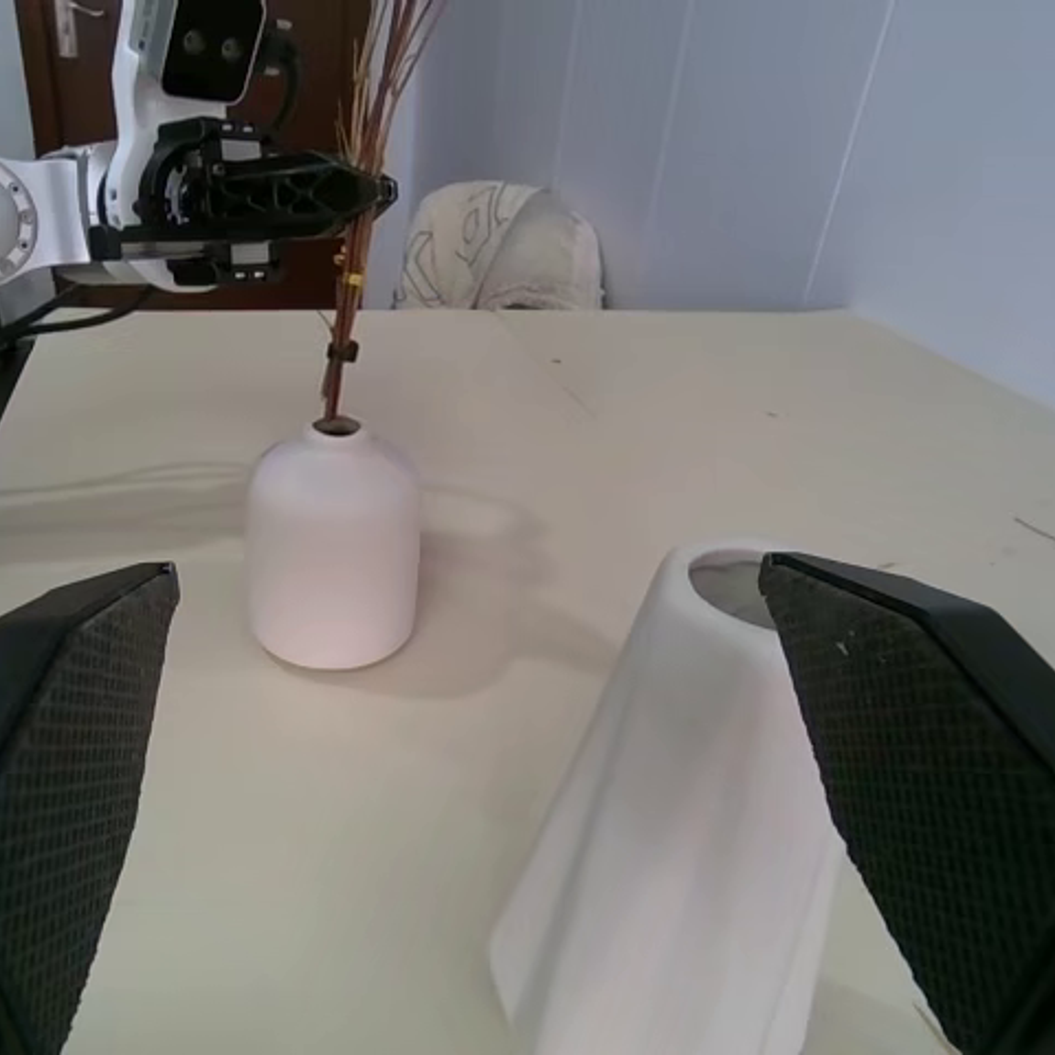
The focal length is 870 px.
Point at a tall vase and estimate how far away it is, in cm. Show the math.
Pixel: (335, 493)
Opposite edges: (332, 420), (332, 669)
Size in pixels = 669 - 420 = 249 px
Physical size ~ 10.2 cm
Distance = focal length * physical size / size in pixels = 870 * 10.2 / 249 = 35.6 cm
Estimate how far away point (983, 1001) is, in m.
0.07
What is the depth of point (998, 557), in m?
0.50
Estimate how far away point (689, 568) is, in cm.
18.8
